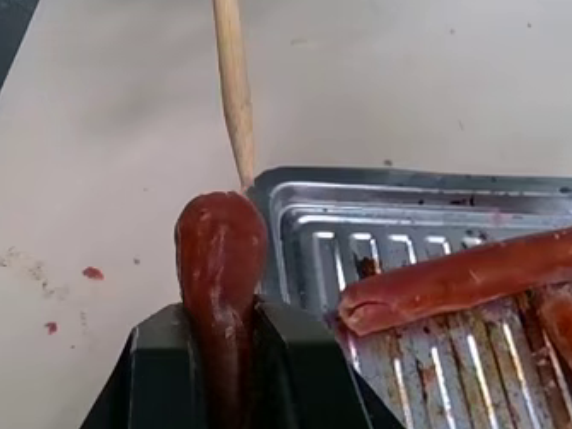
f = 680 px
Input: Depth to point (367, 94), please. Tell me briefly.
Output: 26.8cm, roughly.
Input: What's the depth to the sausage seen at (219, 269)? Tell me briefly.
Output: Approximately 9.0cm.
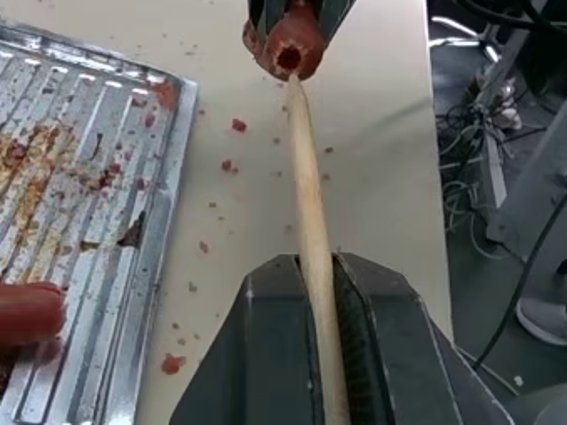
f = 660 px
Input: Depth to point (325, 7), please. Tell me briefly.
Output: 21.0cm, roughly.
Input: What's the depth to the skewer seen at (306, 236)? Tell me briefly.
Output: Approximately 10.5cm.
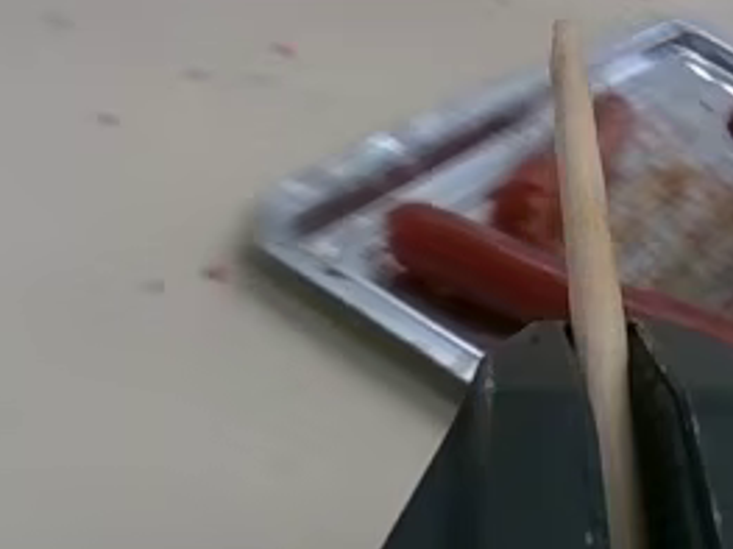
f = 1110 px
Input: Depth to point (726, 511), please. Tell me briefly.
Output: 6.4cm, roughly.
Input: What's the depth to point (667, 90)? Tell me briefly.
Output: Approximately 35.0cm.
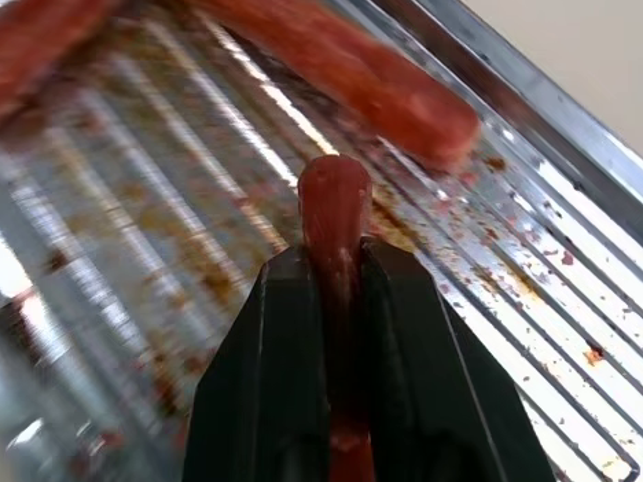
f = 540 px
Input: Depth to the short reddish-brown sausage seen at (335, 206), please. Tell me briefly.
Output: 9.0cm, roughly.
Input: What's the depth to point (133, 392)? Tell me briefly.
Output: Approximately 11.9cm.
